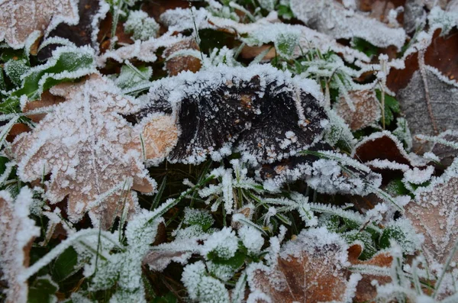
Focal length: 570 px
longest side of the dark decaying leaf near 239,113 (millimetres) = 96
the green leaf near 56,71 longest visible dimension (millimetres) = 49
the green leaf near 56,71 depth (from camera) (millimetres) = 309
